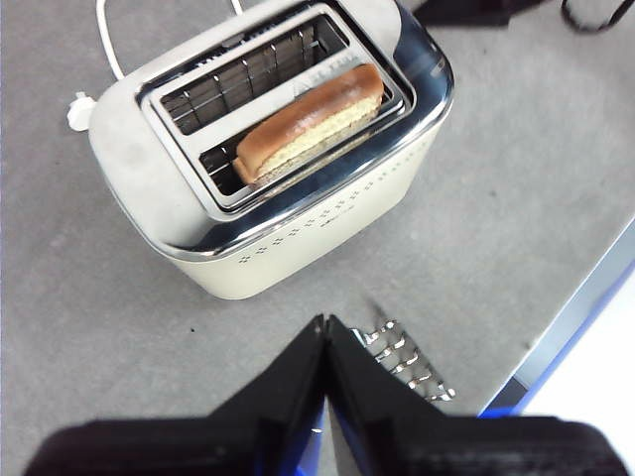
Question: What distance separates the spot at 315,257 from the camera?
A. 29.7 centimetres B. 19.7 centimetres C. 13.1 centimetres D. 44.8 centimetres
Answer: D

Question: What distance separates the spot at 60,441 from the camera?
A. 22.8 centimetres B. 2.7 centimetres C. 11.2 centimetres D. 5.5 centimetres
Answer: D

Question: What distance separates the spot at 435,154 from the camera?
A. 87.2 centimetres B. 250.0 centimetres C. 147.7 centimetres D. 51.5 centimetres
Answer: D

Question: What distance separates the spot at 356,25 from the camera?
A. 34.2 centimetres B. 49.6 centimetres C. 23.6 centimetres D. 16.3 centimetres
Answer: A

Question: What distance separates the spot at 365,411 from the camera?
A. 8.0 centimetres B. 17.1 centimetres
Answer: A

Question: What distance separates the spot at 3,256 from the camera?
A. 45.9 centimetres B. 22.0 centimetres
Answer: A

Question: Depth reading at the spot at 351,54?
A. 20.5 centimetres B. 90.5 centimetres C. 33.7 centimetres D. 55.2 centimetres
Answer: C

